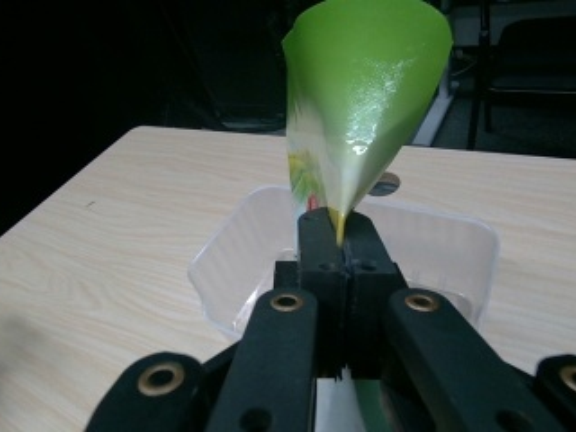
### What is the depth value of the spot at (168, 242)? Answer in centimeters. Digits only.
52

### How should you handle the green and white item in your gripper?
Grip it gently to avoid tearing it.

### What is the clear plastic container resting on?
The clear plastic container is on the light wooden table.

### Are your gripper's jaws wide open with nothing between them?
No, the jaws are closed on a green and white item.

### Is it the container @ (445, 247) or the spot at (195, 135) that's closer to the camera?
container @ (445, 247)

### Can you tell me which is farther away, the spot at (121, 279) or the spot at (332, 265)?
spot at (121, 279)

